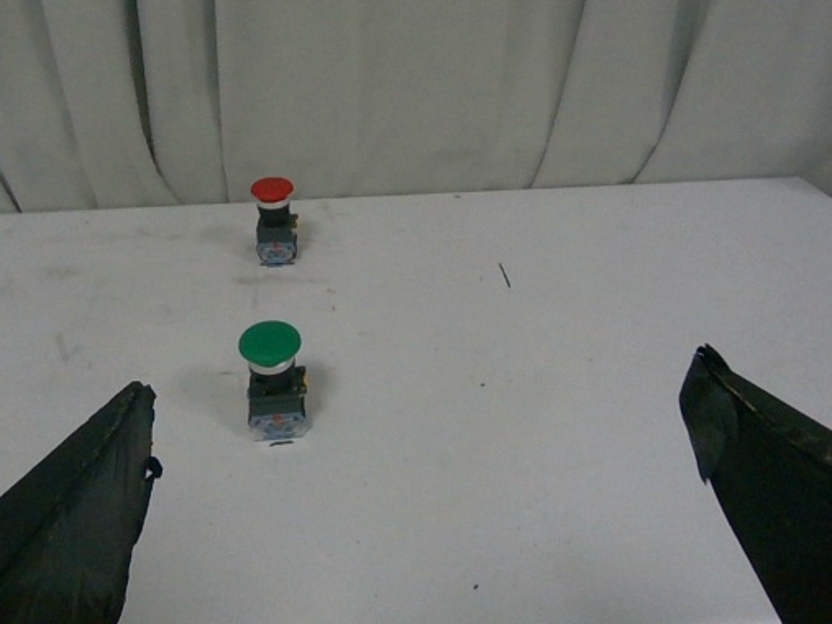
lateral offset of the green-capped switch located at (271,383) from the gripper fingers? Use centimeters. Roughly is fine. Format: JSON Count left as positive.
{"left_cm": 5}
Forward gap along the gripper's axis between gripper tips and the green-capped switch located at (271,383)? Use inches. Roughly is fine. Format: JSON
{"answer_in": 9}
